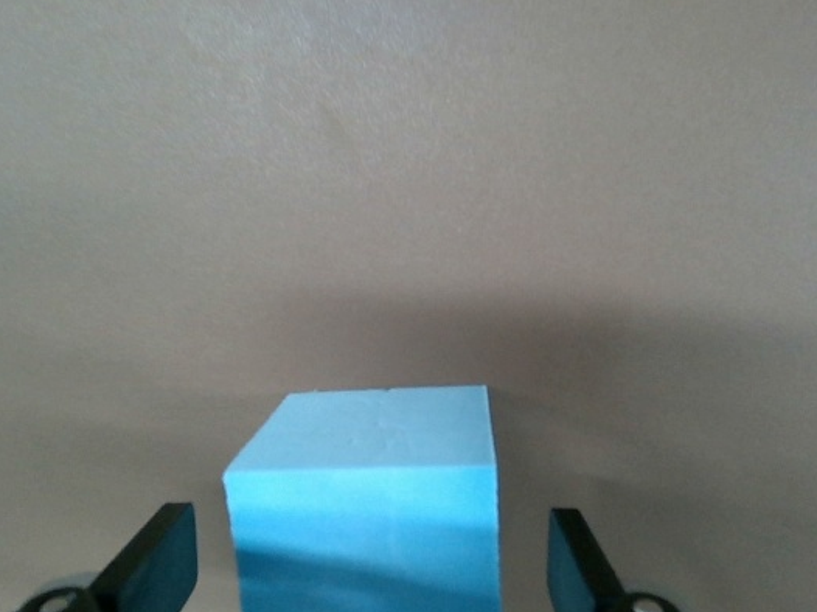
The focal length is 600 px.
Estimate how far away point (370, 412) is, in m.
0.165
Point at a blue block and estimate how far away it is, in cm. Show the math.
Pixel: (362, 491)
Edges: (234, 538), (498, 527)
Size in the image = √((498 − 234)² + (538 − 527)²) = 264 px
Real size ≈ 5.7 cm
Depth = focal length × real size ÷ size in the image = 600 × 5.7 ÷ 264 = 13.0 cm
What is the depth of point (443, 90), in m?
0.172
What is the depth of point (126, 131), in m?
0.179
